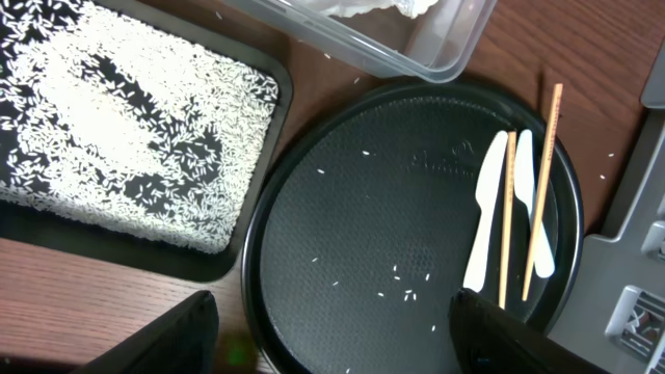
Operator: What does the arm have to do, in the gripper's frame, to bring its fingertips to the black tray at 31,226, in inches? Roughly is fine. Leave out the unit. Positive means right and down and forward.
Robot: -9, 3, 6
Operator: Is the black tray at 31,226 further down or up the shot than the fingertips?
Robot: up
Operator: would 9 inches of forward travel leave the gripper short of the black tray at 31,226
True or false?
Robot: false
